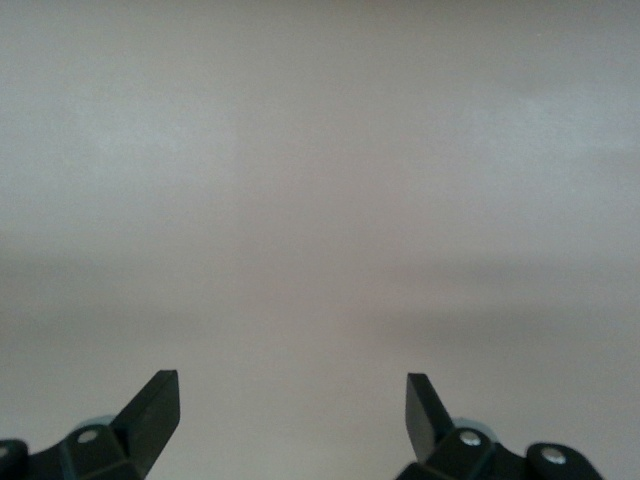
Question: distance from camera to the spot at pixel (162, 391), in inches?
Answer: Approx. 5.3 inches

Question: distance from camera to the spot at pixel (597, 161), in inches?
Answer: Approx. 19.0 inches

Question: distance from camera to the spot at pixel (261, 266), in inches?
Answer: Approx. 19.9 inches

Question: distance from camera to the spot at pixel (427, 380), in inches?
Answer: Approx. 5.4 inches

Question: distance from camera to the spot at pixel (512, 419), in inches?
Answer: Approx. 20.9 inches

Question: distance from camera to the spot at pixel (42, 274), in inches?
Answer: Approx. 20.1 inches

